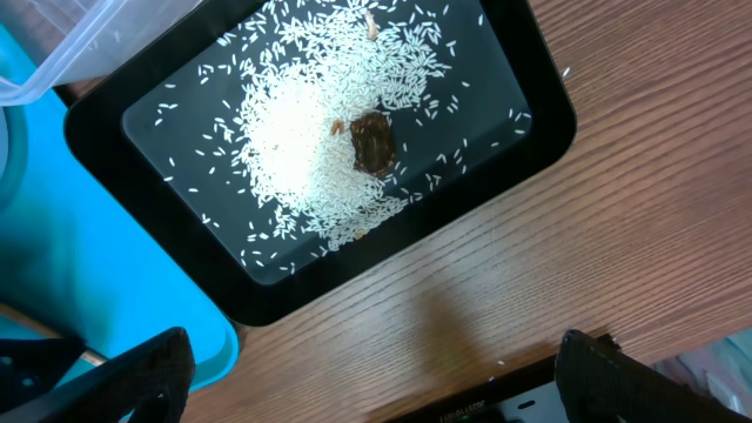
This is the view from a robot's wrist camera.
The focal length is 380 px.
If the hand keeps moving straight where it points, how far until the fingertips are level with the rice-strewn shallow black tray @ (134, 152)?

7.3 in

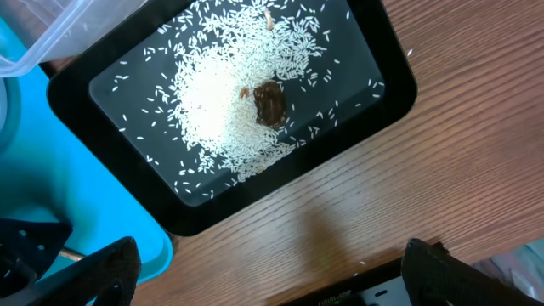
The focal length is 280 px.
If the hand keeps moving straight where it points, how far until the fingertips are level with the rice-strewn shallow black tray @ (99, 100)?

7.4 in

